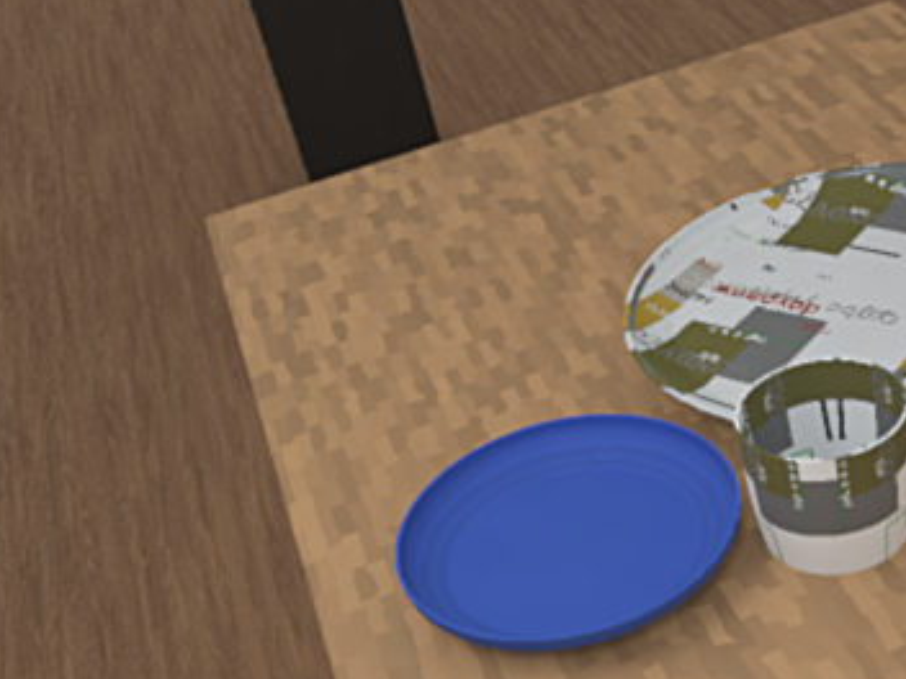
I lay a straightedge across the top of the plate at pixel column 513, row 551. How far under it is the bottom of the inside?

Roughly 0.02m

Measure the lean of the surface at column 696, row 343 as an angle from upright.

Roughly 90 degrees

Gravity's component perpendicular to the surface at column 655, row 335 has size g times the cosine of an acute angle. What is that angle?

Roughly 24 degrees

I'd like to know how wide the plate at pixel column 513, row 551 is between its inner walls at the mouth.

Roughly 0.16m

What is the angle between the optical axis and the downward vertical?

Roughly 59 degrees

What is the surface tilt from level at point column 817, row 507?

Roughly 88 degrees

